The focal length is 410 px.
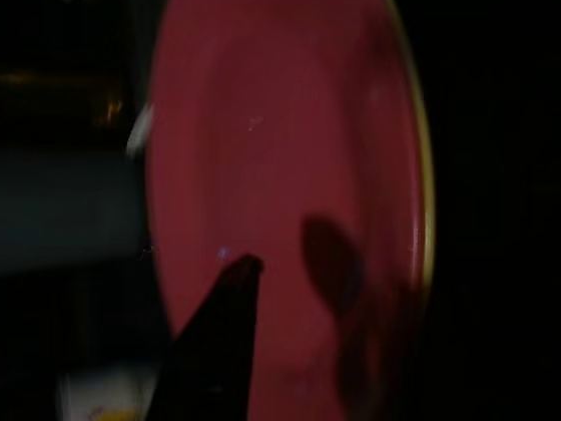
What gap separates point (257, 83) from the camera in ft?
0.541

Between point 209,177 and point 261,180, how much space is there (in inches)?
2.64

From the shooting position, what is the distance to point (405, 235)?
0.256 ft

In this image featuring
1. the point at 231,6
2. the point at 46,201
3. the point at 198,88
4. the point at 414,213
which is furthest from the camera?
the point at 46,201

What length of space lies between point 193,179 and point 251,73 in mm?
97

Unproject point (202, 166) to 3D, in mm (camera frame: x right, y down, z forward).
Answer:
(-44, -25, 236)

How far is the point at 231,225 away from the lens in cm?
20.2

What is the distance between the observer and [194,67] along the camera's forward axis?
0.198m

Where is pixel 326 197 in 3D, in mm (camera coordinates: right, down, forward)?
(15, -4, 139)

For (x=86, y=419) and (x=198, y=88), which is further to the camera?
(x=86, y=419)

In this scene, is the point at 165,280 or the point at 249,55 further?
the point at 165,280

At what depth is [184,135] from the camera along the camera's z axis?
0.236 meters

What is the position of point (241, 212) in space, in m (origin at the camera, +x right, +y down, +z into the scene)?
(-0.018, 0.001, 0.193)

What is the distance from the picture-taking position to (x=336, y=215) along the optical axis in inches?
5.31

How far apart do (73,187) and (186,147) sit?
0.192m

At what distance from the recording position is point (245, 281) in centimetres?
9.3

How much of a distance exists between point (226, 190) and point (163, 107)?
65 millimetres

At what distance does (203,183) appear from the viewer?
0.786 feet

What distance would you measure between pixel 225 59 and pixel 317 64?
0.191 feet

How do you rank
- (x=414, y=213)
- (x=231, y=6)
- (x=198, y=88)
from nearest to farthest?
(x=414, y=213)
(x=231, y=6)
(x=198, y=88)

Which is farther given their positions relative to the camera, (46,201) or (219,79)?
(46,201)

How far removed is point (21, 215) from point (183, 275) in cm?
20.4

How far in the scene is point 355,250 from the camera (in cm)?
12.6
